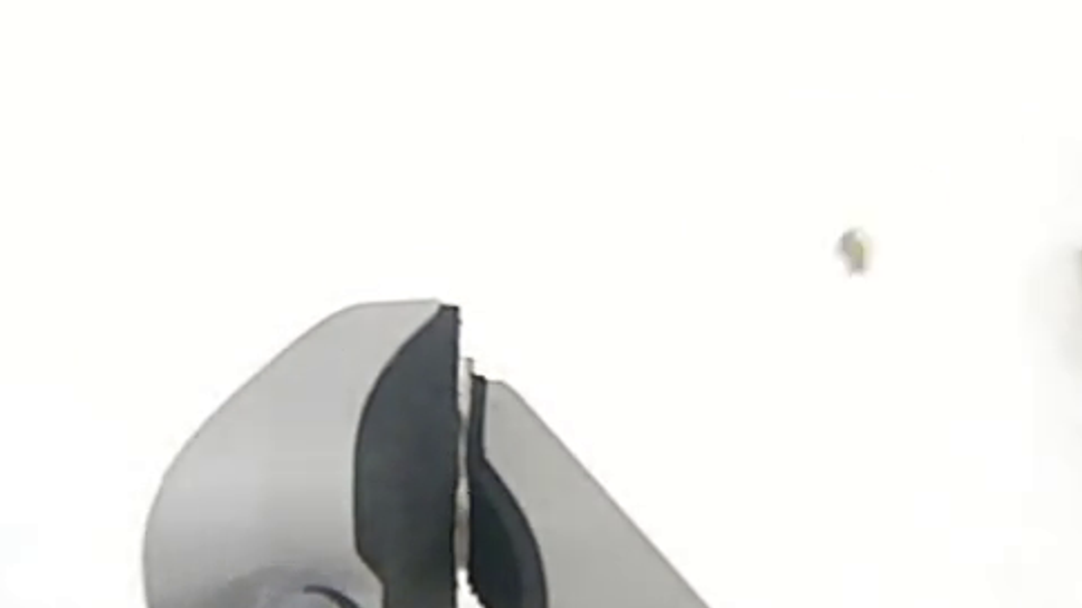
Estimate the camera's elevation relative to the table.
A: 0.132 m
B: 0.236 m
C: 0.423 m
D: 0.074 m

B

